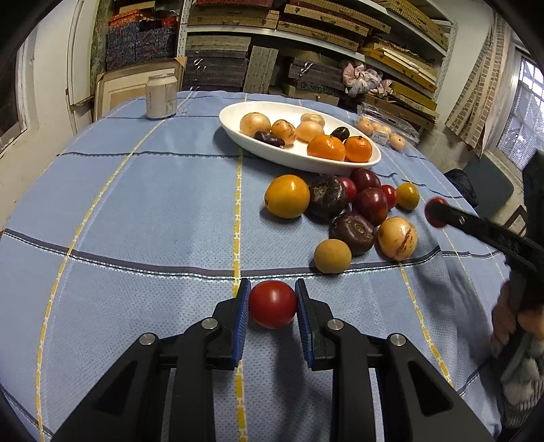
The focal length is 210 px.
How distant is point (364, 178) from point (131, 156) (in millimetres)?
296

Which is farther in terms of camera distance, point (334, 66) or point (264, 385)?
point (334, 66)

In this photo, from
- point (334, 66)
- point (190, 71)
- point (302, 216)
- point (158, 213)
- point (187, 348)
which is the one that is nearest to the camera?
point (187, 348)

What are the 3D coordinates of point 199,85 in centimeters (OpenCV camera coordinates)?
(-46.9, -92.9, 102.9)

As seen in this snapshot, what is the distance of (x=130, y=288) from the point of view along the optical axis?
12.0cm

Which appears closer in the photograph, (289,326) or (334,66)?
(289,326)

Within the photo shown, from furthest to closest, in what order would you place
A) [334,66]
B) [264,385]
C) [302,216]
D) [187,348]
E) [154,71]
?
1. [334,66]
2. [154,71]
3. [302,216]
4. [264,385]
5. [187,348]

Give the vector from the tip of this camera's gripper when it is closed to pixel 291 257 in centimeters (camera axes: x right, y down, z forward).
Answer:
(1.5, -1.4, 3.6)

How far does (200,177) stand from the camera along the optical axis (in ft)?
0.70

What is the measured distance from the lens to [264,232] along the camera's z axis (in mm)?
178

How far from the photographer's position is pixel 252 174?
9.14 inches

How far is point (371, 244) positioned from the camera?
0.17 metres

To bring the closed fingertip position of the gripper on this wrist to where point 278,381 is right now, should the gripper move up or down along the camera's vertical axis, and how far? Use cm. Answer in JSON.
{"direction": "down", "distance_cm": 5.5}

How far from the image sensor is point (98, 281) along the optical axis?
0.373ft

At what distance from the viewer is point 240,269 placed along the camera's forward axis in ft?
0.49

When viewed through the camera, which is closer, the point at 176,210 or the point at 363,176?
the point at 176,210

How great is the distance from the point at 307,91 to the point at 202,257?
137.5cm

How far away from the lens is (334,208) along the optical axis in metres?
0.18

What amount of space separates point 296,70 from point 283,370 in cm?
143.8

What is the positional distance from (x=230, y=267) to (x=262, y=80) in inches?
53.70

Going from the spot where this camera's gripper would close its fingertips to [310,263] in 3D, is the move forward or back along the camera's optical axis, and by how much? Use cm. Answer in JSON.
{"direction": "forward", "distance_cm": 3.5}

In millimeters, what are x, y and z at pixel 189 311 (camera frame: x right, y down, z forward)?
(-54, 52, 121)

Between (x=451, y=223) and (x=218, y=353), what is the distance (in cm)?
20.6

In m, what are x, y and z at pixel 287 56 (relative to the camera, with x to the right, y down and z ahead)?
(0.093, -1.153, 1.020)

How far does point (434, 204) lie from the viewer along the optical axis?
0.16 meters

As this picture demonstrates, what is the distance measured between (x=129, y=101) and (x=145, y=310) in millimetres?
592

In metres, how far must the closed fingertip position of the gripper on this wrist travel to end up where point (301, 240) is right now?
0.06
